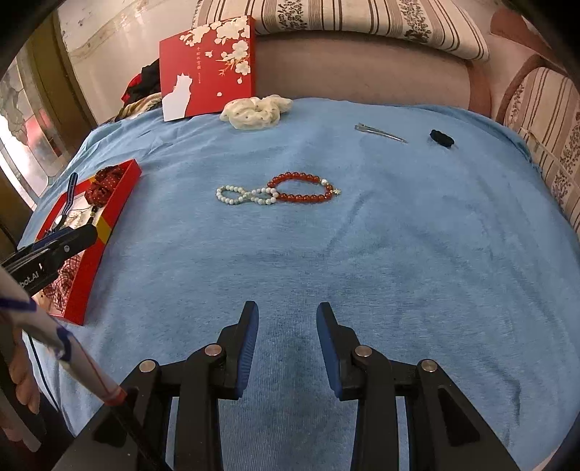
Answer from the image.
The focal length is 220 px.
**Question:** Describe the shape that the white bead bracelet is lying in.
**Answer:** A twisted figure eight

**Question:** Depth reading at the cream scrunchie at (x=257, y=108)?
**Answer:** 13.0 in.

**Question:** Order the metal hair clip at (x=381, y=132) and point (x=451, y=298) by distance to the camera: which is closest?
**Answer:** Point (x=451, y=298).

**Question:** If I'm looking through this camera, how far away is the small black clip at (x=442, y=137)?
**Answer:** 10.0 in.

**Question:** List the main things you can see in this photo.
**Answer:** There are two bead bracelets, a cream scrunchie, a slim metal clip, a small black clip, a red open box and a red floral lid on a blue cloth, with striped cushions behind and black gripper jaws in front.

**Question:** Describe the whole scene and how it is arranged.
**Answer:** A blue cloth covers a wide surface, with small accessories spread over its far half and most of the near half left empty. A red open box holding some items sits at the left, and a red panel with pale flowers stands at the back. Striped cushions and brown upholstery line the far side, while black gripper jaws reach in from the bottom.

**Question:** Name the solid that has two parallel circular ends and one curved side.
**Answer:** A cylinder

